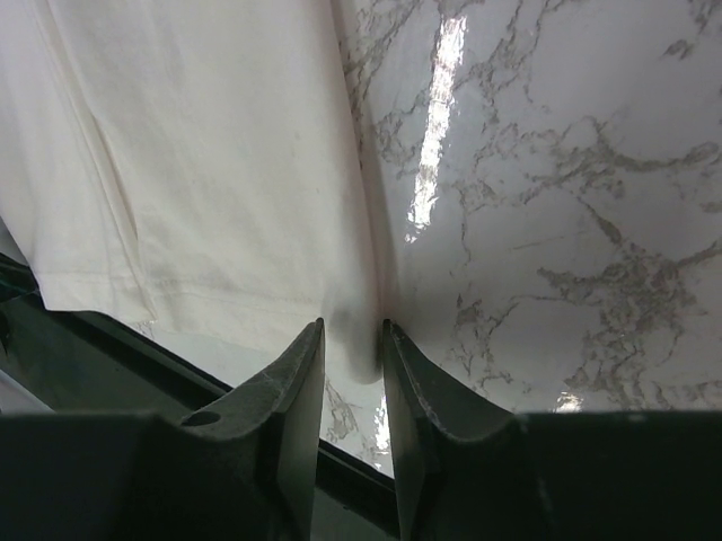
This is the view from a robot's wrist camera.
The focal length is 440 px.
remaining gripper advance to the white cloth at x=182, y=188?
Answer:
About 5.3 cm, forward only.
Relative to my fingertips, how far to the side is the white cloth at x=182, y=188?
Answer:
Estimate: 6.5 cm left.
